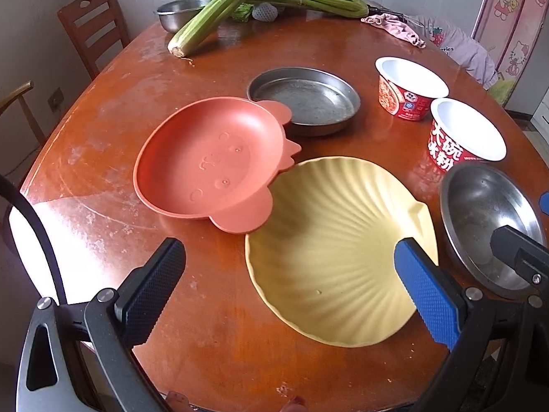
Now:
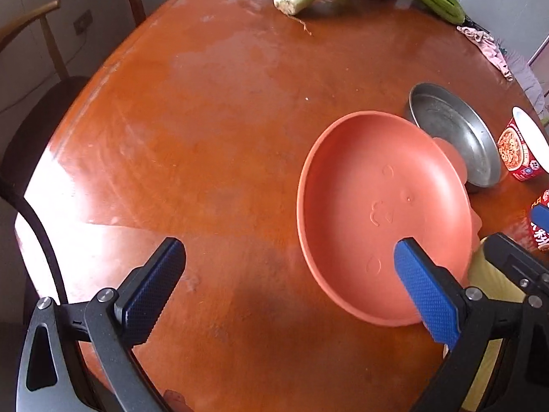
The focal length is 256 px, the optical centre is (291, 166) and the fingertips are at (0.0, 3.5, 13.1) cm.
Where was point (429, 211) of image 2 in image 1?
[253, 153]
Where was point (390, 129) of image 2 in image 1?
[223, 107]
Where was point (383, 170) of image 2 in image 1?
[219, 136]
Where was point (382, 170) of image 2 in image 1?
[219, 136]
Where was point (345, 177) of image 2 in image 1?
[185, 148]
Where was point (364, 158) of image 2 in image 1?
[202, 132]
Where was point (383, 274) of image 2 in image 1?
[204, 198]
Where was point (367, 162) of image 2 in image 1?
[204, 133]
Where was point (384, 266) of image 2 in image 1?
[205, 193]
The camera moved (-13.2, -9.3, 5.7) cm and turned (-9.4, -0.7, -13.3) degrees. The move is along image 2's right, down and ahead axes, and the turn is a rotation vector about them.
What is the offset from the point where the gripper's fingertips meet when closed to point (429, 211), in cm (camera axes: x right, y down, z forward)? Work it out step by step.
Same point in image 1: (253, 153)
Lens distortion: too large to triangulate
Depth by eye ~ 17.9 cm
Right of the camera ~ 10.9 cm
Down from the camera ~ 3.5 cm
Offset = (right, down, depth) - fingertips = (10.9, 3.5, 17.9) - (0.0, 3.5, 13.1) = (10.9, 0.0, 4.8) cm
Between the fingers? no
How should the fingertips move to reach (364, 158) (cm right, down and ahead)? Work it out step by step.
Same point in image 1: (202, 132)
Lens distortion: small
Without the rotation = (202, 132) rotated by (9.4, 0.7, 13.3) degrees = (217, 68)
Shift in x = 217 - 364 = -147 px
Pixels from centre = 217 - 291 = -74 px
Depth = (focal length * move right - pixels from centre * move ahead) / shift = (256 * (-13.2) - (-74) * 5.7) / (-147) = (-3379.2 - (-421.8)) / (-147) = -2957.4 / (-147) = 20.1 cm
Right of the camera ~ 5.9 cm
Down from the camera ~ -0.7 cm
Offset = (right, down, depth) - fingertips = (5.9, -0.7, 20.1) - (0.0, 3.5, 13.1) = (5.9, -4.2, 7.0) cm
Between the fingers? no
